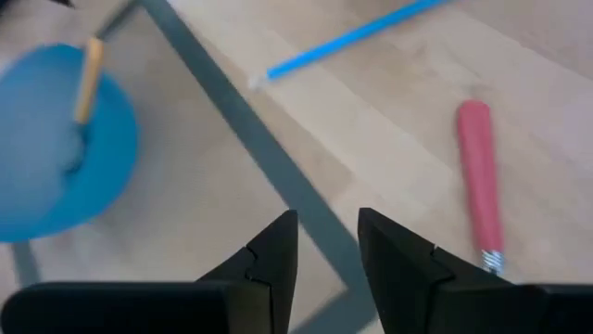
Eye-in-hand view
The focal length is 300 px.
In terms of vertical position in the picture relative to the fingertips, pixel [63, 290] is further down.
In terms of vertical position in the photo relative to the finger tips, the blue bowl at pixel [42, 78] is further up.
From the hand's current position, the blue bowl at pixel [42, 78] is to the left.
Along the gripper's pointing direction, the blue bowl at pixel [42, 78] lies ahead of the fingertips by 0.20 metres.
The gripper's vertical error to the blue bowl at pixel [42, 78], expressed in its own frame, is 0.04 metres up.
